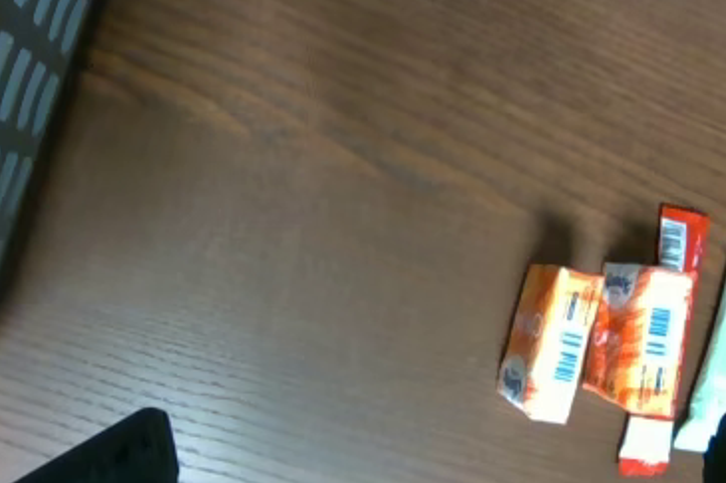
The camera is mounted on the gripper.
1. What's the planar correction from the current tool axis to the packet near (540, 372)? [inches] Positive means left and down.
-2.0, 5.2
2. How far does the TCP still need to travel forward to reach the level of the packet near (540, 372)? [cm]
17.7
